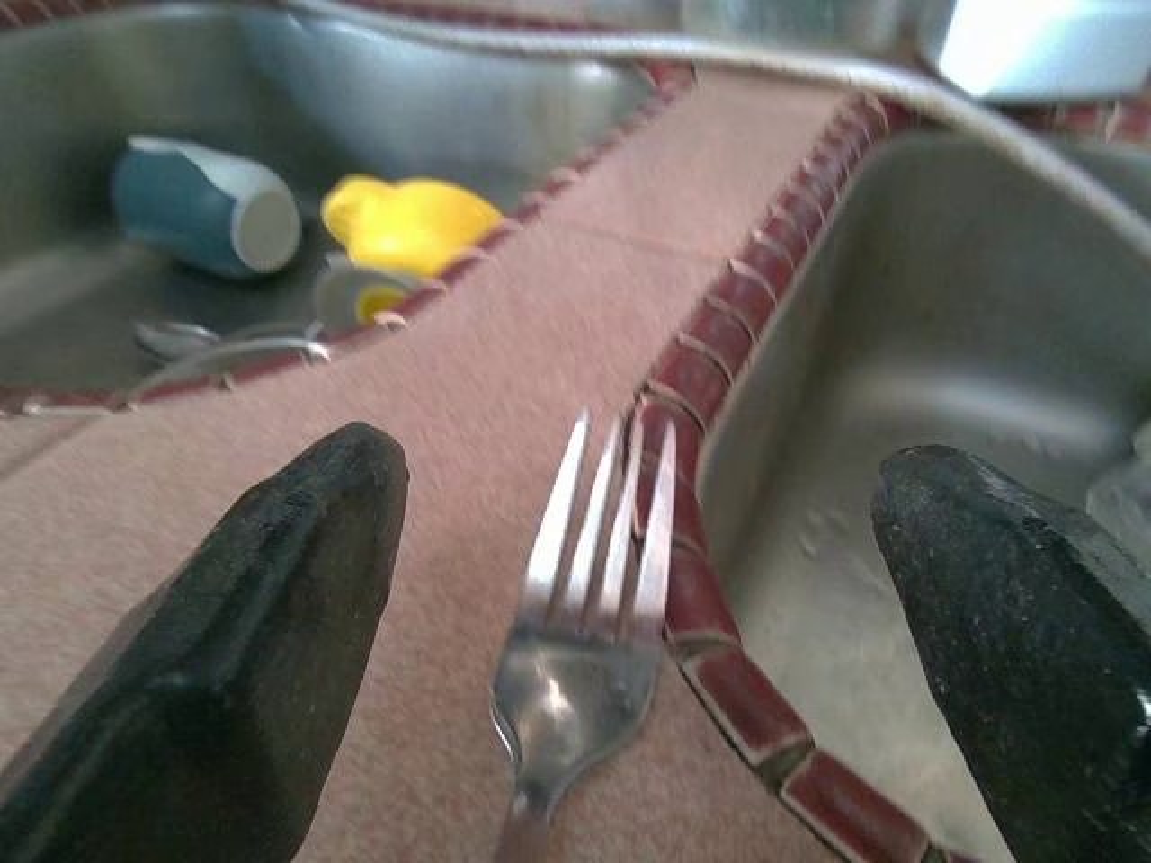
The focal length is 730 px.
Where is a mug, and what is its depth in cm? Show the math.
Location: (213, 207)
Opposite edges: (188, 262), (224, 153)
Span in the image = √((224 - 188)² + (262 - 153)²) = 115 px
Real span ≈ 7.4 cm
Depth = focal length · real span / span in the image = 730 · 7.4 / 115 = 47.0 cm
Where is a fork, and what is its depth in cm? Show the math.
Location: (572, 684)
Opposite edges: (513, 623), (659, 664)
Span in the image = √((659 - 513)² + (664 - 623)²) = 152 px
Real span ≈ 2.3 cm
Depth = focal length · real span / span in the image = 730 · 2.3 / 152 = 11.0 cm
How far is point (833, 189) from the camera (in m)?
0.25
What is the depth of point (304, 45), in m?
0.45
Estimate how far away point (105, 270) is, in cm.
48.7
